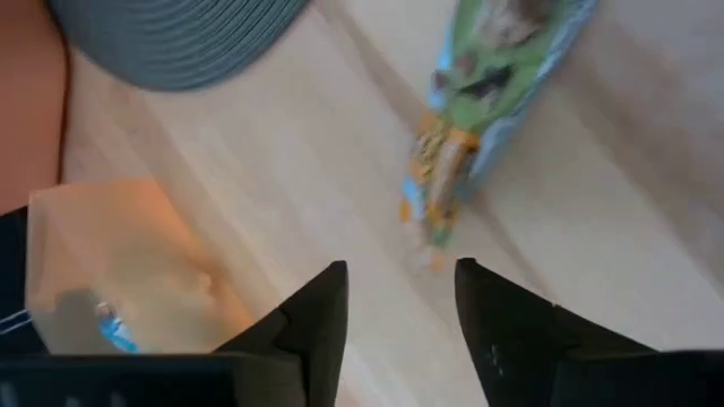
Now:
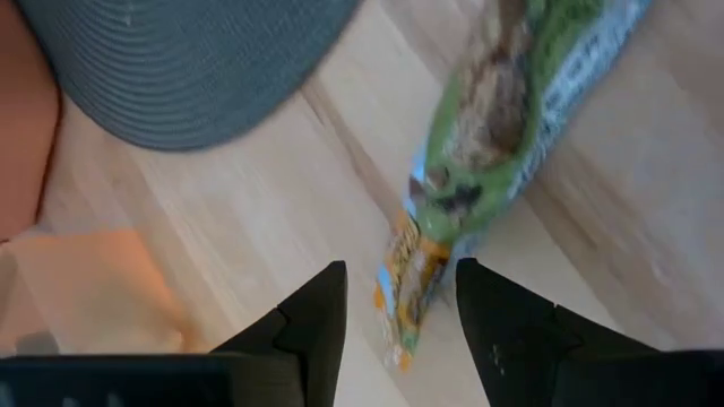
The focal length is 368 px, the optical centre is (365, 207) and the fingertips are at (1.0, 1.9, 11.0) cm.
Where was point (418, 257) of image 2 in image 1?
[447, 148]
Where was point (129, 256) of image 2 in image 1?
[152, 204]
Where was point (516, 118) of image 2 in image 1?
out of view
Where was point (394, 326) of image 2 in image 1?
[422, 228]
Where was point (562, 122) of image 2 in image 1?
out of view
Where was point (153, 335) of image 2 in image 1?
[182, 280]
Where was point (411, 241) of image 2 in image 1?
[437, 138]
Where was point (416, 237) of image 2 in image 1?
[444, 131]
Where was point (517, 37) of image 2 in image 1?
out of view
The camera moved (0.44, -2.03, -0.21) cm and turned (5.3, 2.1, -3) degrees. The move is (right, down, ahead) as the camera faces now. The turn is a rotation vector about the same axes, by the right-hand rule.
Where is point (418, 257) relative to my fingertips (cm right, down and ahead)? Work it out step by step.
Same point in image 1: (447, 148)
Lens distortion: small
Without the rotation = (447, 148) rotated by (-5.3, -2.1, 3) degrees = (434, 187)
Shift in y = 187 - 257 = -70 px
Pixels from centre = 187 - 207 = -20 px
Depth = (focal length * move down - pixels from centre * move ahead) / shift = (368 * (-2.03) - (-20) * (-0.21)) / (-70) = (-747.04 - 4.2) / (-70) = -751.24 / (-70) = 10.7 cm
Right of the camera = (x - centre x) * depth / focal length = (418 - 365) * 10.7 / 368 = 1.5 cm
Down from the camera = (y - centre y) * depth / focal length = (257 - 207) * 10.7 / 368 = 1.5 cm
From the fingertips = (right, down, depth) - fingertips = (1.5, 1.5, 10.7) - (1.0, 1.9, 11.0) = (0.5, -0.4, -0.3) cm
If I closed now, would that point be between the fingertips? yes
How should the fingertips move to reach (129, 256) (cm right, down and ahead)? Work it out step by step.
Same point in image 1: (152, 204)
Lens distortion: small
Without the rotation = (152, 204) rotated by (-5.3, -2.1, 3) degrees = (133, 227)
Shift in y = 227 - 256 = -29 px
Pixels from centre = 227 - 207 = 20 px
Depth = (focal length * move down - pixels from centre * move ahead) / shift = (368 * (-2.03) - 20 * (-0.21)) / (-29) = (-747.04 - (-4.2)) / (-29) = -742.84 / (-29) = 25.6 cm
Right of the camera ≈ -16.6 cm
Down from the camera ≈ 3.4 cm
From the fingertips = (right, down, depth) - fingertips = (-16.6, 3.4, 25.6) - (1.0, 1.9, 11.0) = (-17.6, 1.5, 14.6) cm
If I closed now, would that point be between the fingertips? no
